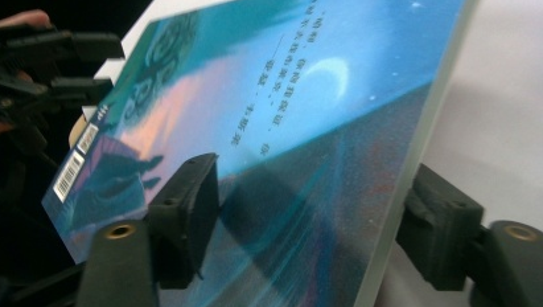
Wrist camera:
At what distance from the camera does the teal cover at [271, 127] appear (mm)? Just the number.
99
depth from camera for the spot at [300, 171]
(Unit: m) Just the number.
0.087
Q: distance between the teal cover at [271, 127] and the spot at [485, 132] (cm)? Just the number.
8.7
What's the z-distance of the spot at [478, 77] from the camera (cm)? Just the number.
12.4
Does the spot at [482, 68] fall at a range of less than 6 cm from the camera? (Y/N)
N
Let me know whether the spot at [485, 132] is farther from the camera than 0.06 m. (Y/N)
Y
